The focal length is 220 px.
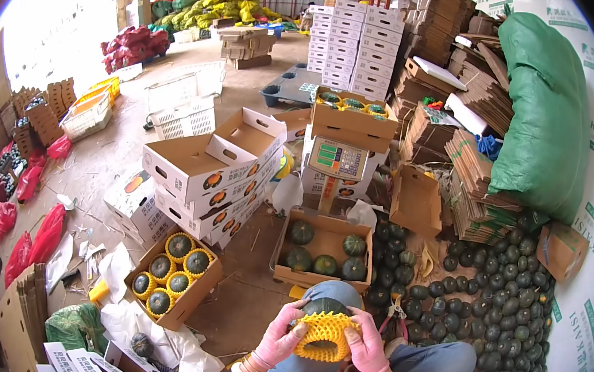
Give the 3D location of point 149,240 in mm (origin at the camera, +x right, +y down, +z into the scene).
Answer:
(-659, 232, 822)

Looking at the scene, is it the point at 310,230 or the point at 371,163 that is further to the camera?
the point at 371,163

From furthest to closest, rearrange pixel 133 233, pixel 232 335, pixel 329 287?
pixel 133 233 > pixel 232 335 > pixel 329 287

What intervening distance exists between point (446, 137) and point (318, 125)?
30.57 inches

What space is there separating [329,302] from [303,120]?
1.439 metres

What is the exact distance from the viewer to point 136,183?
2.556ft

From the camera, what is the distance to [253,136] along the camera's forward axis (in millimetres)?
953

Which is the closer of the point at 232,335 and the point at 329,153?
the point at 232,335

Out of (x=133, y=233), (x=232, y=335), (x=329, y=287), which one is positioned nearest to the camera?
(x=329, y=287)

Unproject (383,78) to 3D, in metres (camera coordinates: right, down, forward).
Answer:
(0.577, -0.727, 1.294)

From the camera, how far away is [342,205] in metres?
1.120

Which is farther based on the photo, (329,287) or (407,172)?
(407,172)

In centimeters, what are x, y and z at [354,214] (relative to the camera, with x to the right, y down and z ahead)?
(26.2, 12.5, 98.3)

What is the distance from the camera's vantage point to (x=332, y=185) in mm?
977

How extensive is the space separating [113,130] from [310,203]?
1.974 m

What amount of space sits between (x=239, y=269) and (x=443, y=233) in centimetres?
106.7

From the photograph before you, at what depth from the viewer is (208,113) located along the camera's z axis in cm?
131.6

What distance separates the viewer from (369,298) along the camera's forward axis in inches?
31.13

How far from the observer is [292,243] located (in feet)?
2.685

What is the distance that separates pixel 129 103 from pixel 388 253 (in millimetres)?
2696

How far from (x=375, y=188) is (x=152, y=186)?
45.52 inches

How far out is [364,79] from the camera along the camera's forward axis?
4.427 ft

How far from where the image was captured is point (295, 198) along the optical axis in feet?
3.640
